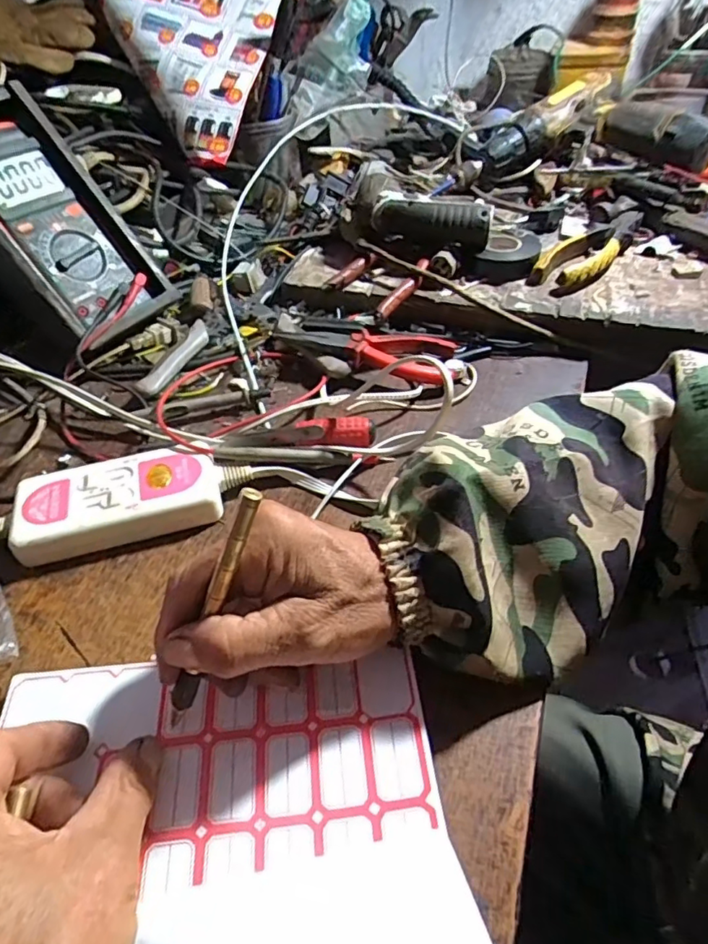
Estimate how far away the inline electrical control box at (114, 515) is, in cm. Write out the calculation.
Edge pixels: (9, 527), (222, 477)
True size across the view ≈ 14.0 cm
Apparent size = sqrt((222 - 9)^2 + (527 - 477)^2) = 219 px
Focal length ≈ 550 px
Depth = focal length * true size / apparent size = 550 * 14.0 / 219 = 35.2 cm
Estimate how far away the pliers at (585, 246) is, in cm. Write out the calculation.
Edge pixels: (526, 285), (632, 238)
True size across the view ≈ 11.0 cm
Apparent size = sqrt((632 - 526)^2 + (285 - 238)^2) = 116 px
Depth = focal length * true size / apparent size = 550 * 11.0 / 116 = 52.2 cm
